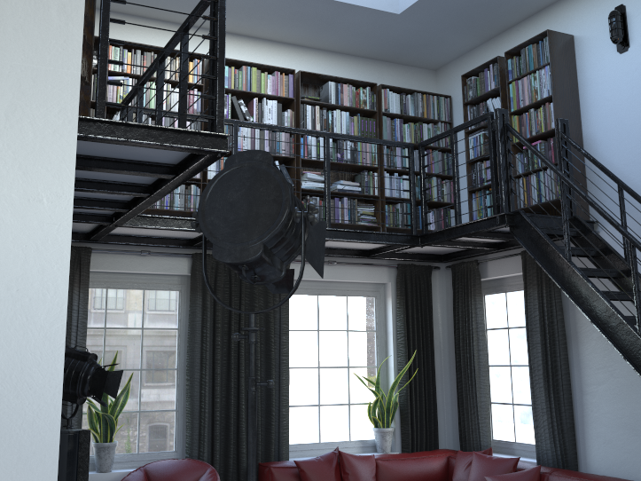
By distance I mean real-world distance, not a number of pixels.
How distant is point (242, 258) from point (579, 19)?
527cm

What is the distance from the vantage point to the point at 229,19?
23.3 feet

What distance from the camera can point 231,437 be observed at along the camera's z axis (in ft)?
22.1

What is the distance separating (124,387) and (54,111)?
4600 mm

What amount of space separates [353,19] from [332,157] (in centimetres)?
129

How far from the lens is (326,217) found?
6528 mm

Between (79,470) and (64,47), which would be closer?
(64,47)

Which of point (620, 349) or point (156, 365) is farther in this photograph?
point (156, 365)

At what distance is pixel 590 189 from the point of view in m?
6.41

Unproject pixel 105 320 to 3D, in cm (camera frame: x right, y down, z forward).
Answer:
(-181, 67, 664)

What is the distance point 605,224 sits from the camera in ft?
20.5

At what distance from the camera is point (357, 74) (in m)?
8.00

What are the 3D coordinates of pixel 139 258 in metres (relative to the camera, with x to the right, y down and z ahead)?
(-1.55, 0.15, 6.71)

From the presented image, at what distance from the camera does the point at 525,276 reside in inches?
272

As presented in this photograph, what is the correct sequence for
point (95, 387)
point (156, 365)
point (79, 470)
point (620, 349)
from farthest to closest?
1. point (156, 365)
2. point (95, 387)
3. point (620, 349)
4. point (79, 470)

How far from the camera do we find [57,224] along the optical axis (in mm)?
1960

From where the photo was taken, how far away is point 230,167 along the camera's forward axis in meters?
2.47

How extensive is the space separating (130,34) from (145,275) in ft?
7.12

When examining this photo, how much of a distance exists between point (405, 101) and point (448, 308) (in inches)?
84.3

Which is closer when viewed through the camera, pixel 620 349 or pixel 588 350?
pixel 620 349

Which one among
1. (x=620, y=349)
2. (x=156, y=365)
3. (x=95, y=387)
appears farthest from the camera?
(x=156, y=365)

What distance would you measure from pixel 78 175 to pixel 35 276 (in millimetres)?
2718

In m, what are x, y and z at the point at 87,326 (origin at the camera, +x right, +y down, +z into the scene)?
(-1.89, 0.69, 6.41)
